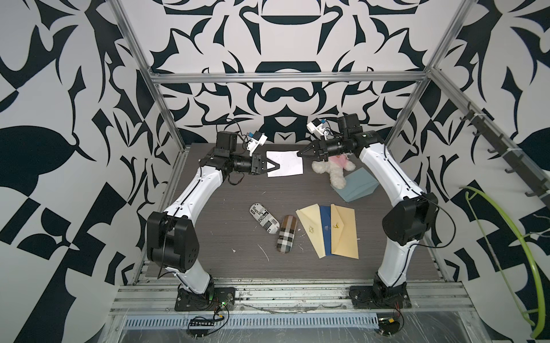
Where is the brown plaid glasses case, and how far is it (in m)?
(286, 237), 0.859 m
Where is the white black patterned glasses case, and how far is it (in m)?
(261, 214), 0.922 m
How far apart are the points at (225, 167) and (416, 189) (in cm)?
49.5
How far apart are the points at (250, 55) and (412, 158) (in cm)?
89.5
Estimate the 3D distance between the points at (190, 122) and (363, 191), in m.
0.944
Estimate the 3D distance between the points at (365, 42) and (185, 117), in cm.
89.1
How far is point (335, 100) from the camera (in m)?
1.050
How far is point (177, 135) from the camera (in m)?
1.168
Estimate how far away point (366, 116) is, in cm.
112.7
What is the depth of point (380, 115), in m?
1.120
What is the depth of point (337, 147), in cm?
70.1
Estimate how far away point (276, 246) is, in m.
0.857
